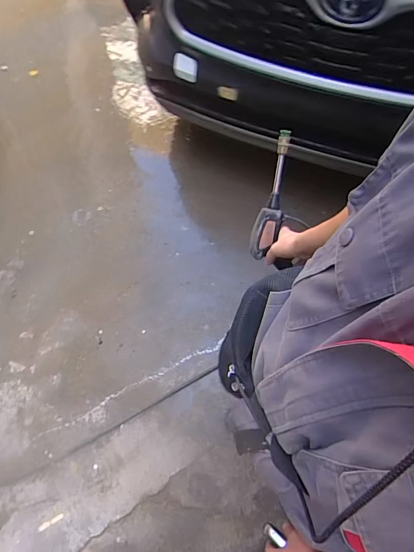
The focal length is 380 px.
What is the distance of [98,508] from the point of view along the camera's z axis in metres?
1.38

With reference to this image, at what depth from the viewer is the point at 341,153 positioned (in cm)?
143.8

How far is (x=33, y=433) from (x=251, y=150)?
1520 millimetres

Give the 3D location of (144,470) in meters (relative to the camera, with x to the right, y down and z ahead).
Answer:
(-0.230, 0.716, 1.409)

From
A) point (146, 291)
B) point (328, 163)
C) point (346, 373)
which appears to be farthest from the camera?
point (146, 291)

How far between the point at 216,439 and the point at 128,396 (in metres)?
0.39

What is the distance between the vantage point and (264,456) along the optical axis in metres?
0.51

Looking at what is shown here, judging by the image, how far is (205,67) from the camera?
1362 mm

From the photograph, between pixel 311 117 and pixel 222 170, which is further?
pixel 222 170

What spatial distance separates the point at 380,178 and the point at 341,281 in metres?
0.10

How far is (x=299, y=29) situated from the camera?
3.601 feet

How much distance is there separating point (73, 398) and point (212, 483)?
0.65m

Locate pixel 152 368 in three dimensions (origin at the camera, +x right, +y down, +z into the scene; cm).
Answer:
(-22.3, 37.7, 156.2)

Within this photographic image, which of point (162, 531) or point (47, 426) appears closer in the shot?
point (162, 531)

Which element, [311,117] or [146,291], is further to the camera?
[146,291]

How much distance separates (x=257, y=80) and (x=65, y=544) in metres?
1.76

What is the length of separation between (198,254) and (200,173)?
40.3 cm

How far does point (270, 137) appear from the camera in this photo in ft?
5.00

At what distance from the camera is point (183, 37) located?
51.95 inches

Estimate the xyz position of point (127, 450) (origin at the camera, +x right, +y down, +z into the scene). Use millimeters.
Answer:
(-298, 654, 1433)

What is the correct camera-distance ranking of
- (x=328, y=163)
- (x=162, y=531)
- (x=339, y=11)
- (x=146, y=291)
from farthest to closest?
(x=146, y=291) → (x=328, y=163) → (x=162, y=531) → (x=339, y=11)

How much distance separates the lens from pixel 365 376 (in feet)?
1.00

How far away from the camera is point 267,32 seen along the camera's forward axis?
115.5 centimetres
